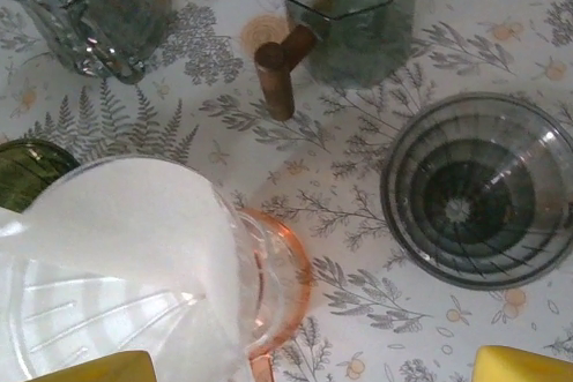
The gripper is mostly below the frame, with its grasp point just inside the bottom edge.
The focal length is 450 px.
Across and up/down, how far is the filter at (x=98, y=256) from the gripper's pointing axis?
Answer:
Go 0.089 m left and 0.031 m down.
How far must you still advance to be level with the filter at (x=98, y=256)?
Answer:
The filter at (x=98, y=256) is 0.093 m ahead.
